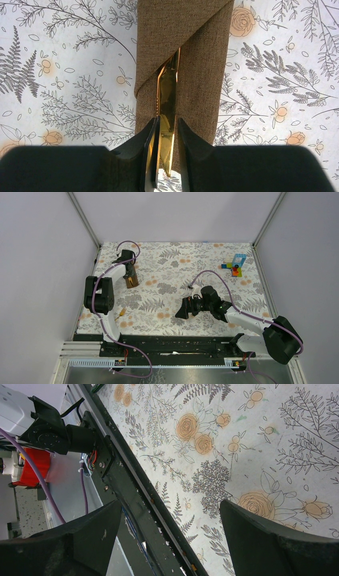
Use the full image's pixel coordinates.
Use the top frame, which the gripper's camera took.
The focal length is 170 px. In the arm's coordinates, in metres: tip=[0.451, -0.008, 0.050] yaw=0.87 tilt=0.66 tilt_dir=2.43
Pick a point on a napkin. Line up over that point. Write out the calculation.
Napkin: pixel (200, 60)
Where the gripper would land: (167, 112)
Offset right in the picture: about 0.031 m
Offset up in the picture: about 0.050 m
Picture right, in the arm's axes = (cos(yaw), sin(yaw)) = (cos(0.87), sin(0.87)) = (0.645, 0.764)
Picture up, in the arm's axes = (-sin(yaw), cos(yaw)) = (-0.764, 0.645)
Move = offset right * picture right + offset up * picture up = 0.031 * (0.645, 0.764) + 0.050 * (-0.764, 0.645) = (-0.018, 0.056) m
Target = tip + move = (0.451, -0.008) + (-0.018, 0.056) = (0.433, 0.048) m
Distance to move = sqrt((-0.018)^2 + 0.056^2) = 0.059 m
Lined up to begin with (within 0.02 m)? 0.059 >= 0.02, so no
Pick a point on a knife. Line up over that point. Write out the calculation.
Knife: pixel (168, 96)
Where the gripper would land: (167, 112)
Offset right in the picture: about 0.001 m
Offset up in the picture: about 0.016 m
Picture right, in the arm's axes = (cos(yaw), sin(yaw)) = (cos(0.87), sin(0.87)) = (0.645, 0.764)
Picture up, in the arm's axes = (-sin(yaw), cos(yaw)) = (-0.764, 0.645)
Move = offset right * picture right + offset up * picture up = 0.001 * (0.645, 0.764) + 0.016 * (-0.764, 0.645) = (-0.012, 0.011) m
Target = tip + move = (0.451, -0.008) + (-0.012, 0.011) = (0.439, 0.003) m
Distance to move = sqrt((-0.012)^2 + 0.011^2) = 0.016 m
Lined up to begin with (within 0.02 m)? 0.016 < 0.02, so yes
